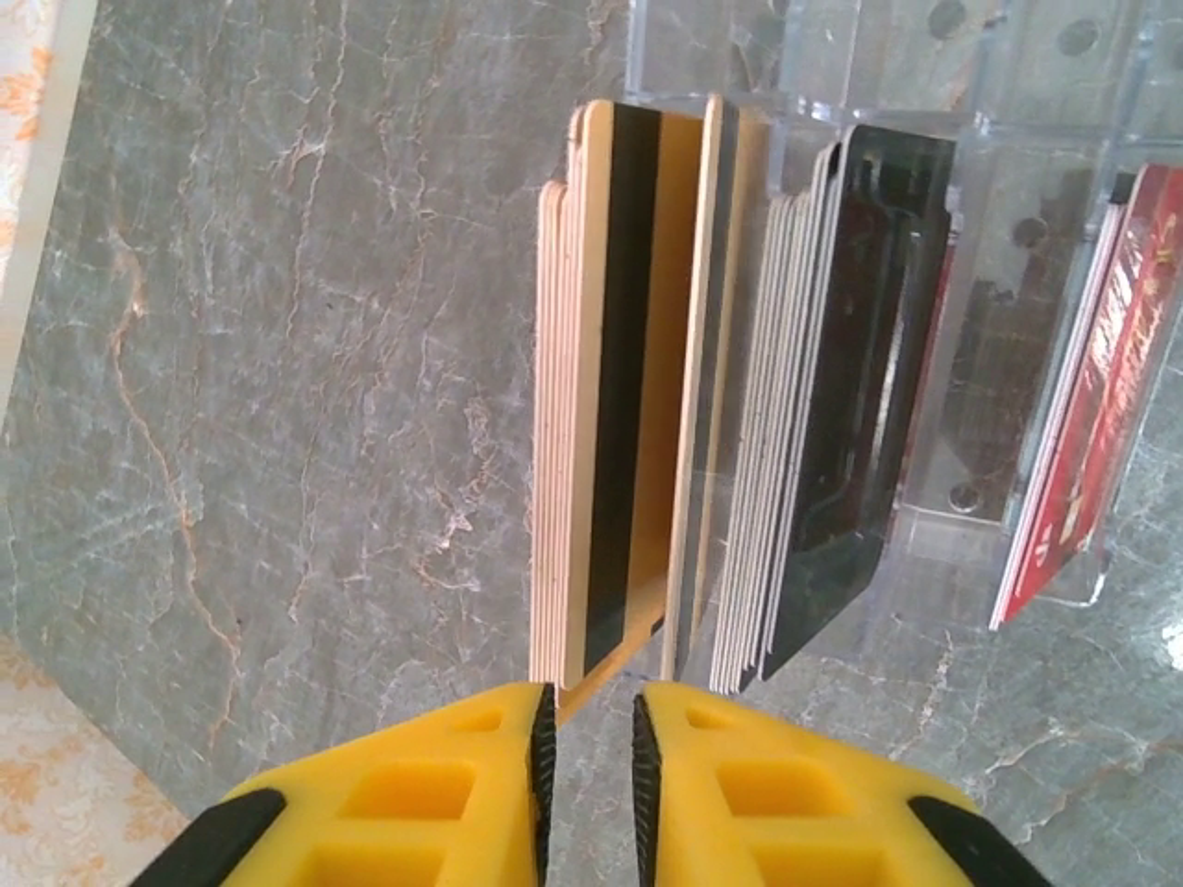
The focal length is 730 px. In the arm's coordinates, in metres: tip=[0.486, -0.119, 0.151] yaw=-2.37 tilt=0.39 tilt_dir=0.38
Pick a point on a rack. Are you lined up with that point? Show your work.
Rack: at (1036, 113)
Spot straight below the gripper: (672, 579)
Offset right in the picture: about 0.059 m
Offset up in the picture: about 0.082 m
Picture right, in the arm's axes = (cos(yaw), sin(yaw)) = (cos(-2.37), sin(-2.37)) = (-0.717, -0.697)
Picture up, in the arm's axes = (-sin(yaw), cos(yaw)) = (0.697, -0.717)
Move = offset right * picture right + offset up * picture up = 0.059 * (-0.717, -0.697) + 0.082 * (0.697, -0.717) = (0.015, -0.100) m
New position = tip + move = (0.486, -0.119) + (0.015, -0.100) = (0.501, -0.219) m
Distance to move = sqrt(0.015^2 + (-0.100)^2) = 0.101 m
Lined up (within 0.02 m)? 0.101 >= 0.02, so no
